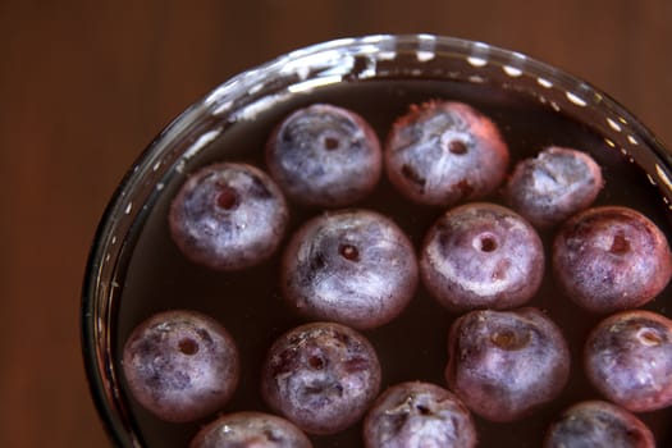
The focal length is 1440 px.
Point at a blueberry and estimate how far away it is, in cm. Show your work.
Position in the image: (350, 269)
Endpoints: (282, 266), (416, 272)
Size in pixels = √((416 − 282)² + (272 − 266)²) = 134 px
Real size ≈ 1.6 cm
Distance from the camera = focal length × real size ÷ size in pixels = 1440 × 1.6 ÷ 134 = 17.2 cm
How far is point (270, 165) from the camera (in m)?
0.181
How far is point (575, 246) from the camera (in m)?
0.173
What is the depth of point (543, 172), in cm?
17.8
